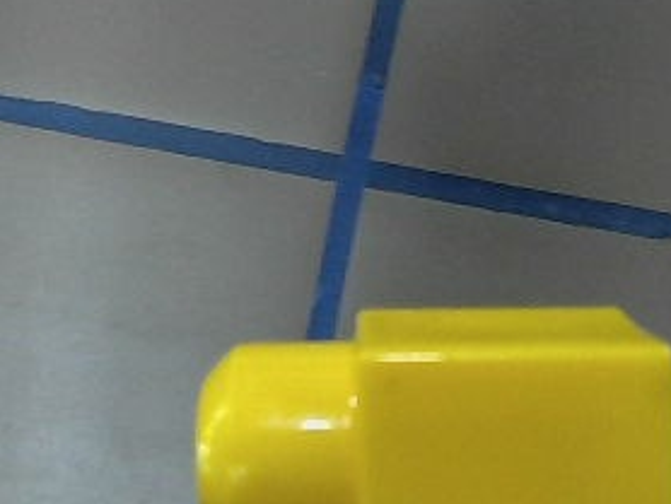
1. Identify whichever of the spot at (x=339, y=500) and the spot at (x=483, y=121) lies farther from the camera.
spot at (x=483, y=121)
